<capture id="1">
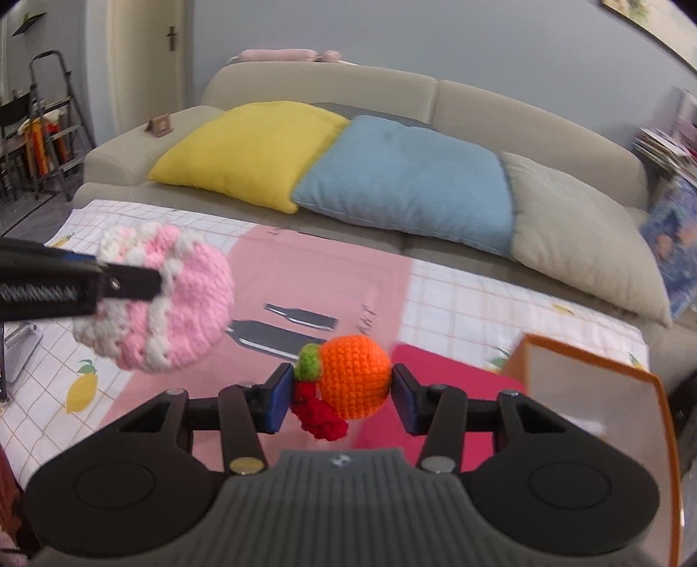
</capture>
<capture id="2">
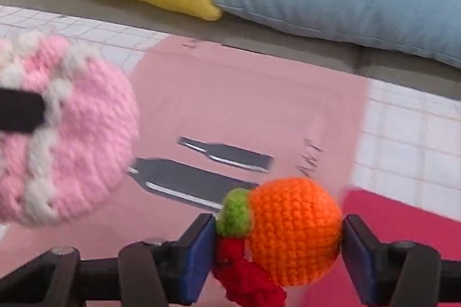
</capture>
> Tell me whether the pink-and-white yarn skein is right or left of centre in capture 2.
left
